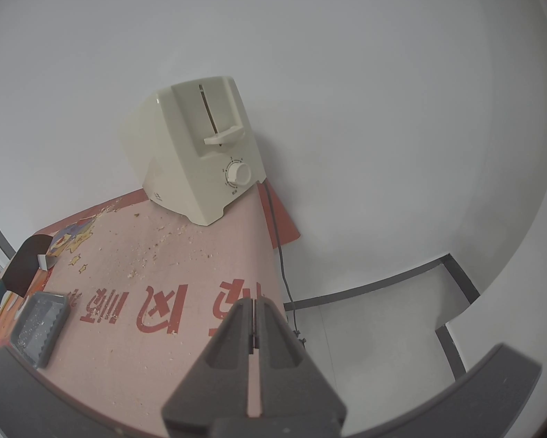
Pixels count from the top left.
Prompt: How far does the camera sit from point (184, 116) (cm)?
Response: 15.1 centimeters.

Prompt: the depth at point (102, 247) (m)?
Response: I'd say 0.217 meters.

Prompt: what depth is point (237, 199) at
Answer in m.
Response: 0.243 meters.

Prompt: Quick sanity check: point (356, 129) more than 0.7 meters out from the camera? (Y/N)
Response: N

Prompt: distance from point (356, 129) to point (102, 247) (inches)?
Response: It comes to 21.7 inches.

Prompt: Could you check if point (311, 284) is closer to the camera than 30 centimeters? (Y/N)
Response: N

